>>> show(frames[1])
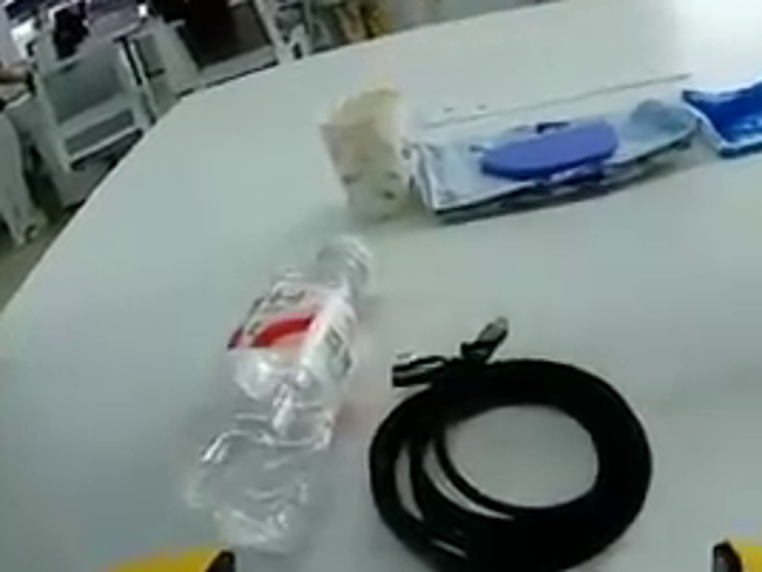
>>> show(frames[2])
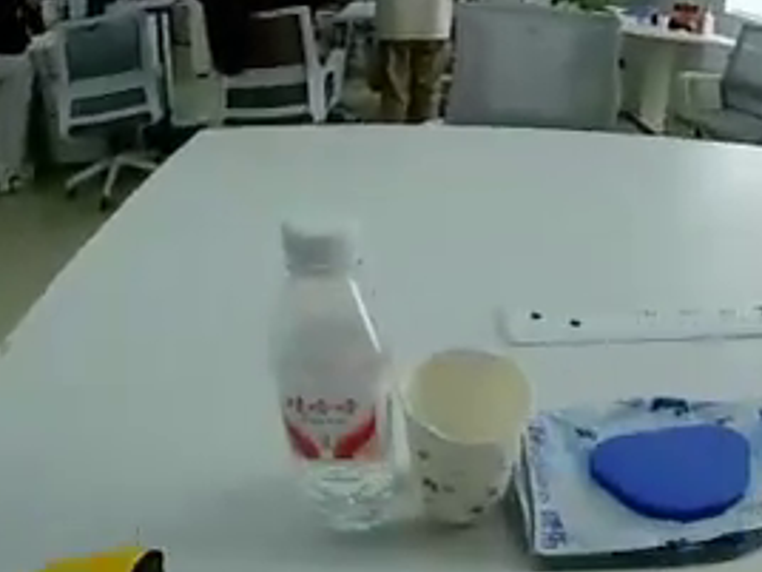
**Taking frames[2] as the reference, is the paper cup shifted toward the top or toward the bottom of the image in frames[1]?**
Toward the top

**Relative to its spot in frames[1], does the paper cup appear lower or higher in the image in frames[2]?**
Lower

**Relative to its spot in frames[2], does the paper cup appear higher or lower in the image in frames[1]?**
Higher

